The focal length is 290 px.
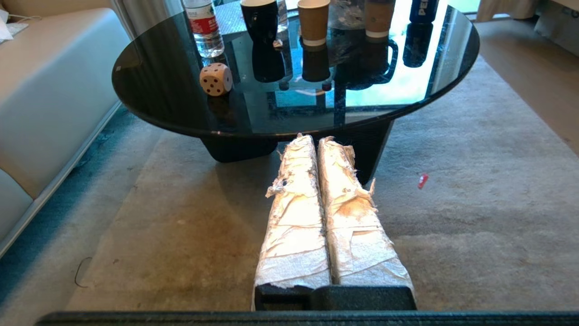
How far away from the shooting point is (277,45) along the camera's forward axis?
0.76 m

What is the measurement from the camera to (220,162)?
1102mm

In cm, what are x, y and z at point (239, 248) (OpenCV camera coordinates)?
(-14.3, 24.1, 83.4)

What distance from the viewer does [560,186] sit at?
87.5 centimetres

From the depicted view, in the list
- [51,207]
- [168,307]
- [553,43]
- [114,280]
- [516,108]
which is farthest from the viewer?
[553,43]

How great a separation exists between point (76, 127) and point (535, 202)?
1456 mm

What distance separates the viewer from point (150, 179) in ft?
3.55

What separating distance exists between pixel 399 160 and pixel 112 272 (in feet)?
3.18

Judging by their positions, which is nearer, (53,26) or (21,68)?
(21,68)

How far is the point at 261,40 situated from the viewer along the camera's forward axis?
755mm

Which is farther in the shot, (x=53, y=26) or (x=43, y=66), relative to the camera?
(x=53, y=26)

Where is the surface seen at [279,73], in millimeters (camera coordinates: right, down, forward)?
(-21, -206, 653)

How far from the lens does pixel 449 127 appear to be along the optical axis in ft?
3.67

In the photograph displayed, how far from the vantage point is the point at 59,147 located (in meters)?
0.89

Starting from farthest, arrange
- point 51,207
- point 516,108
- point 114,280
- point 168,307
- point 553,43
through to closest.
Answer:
1. point 553,43
2. point 516,108
3. point 51,207
4. point 114,280
5. point 168,307

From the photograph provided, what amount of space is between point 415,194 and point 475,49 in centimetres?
44.1

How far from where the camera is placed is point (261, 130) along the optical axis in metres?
0.51

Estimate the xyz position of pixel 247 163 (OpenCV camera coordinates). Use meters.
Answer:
(-0.154, -0.006, 1.087)

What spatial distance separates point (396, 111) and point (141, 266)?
78.9 cm

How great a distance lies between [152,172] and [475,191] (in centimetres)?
112.2

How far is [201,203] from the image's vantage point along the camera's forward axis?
97.2 centimetres

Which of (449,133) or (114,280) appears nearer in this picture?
(114,280)

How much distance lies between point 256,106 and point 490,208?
75.5 centimetres
